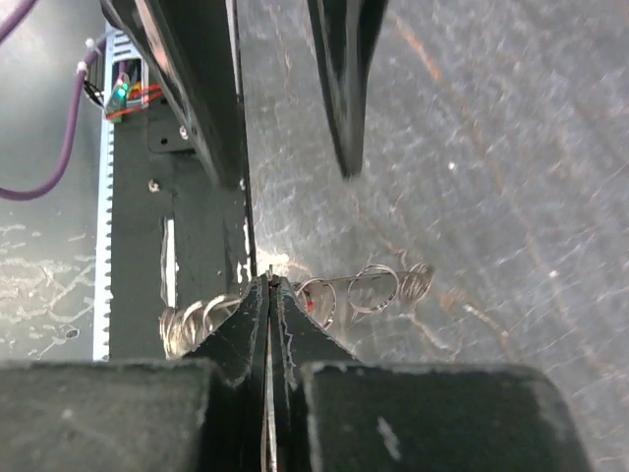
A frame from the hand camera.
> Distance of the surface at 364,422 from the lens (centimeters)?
The surface at 364,422 sits about 3.1 cm away.
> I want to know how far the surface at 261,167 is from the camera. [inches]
Looks like 13.8 in.
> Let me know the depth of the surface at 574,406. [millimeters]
The surface at 574,406 sits about 290 mm away.
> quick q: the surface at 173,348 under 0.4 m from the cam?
yes
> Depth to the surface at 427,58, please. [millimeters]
Looks like 371 mm.
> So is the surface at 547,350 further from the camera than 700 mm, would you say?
no
